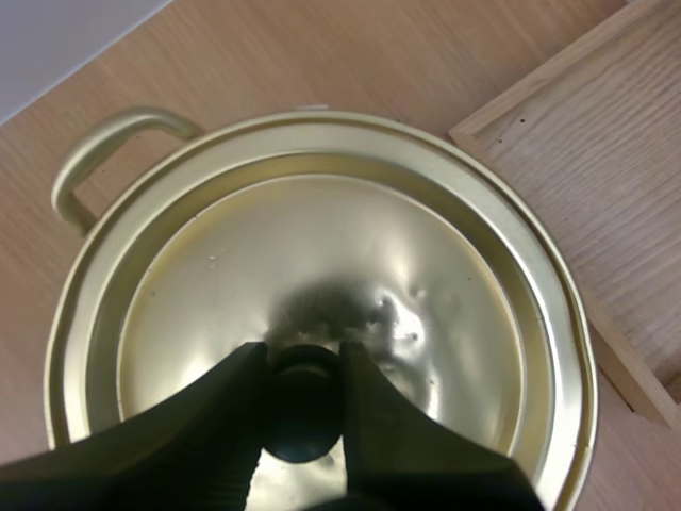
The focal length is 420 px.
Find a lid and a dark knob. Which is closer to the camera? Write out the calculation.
Lid: at (320, 256), depth ≈ 13.9 cm
Dark knob: at (302, 421), depth ≈ 10.9 cm
Compare the depths: 10.9 < 13.9
Closer to the camera: dark knob
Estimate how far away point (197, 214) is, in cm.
14.2
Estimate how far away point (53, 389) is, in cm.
13.8
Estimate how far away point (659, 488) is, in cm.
19.9
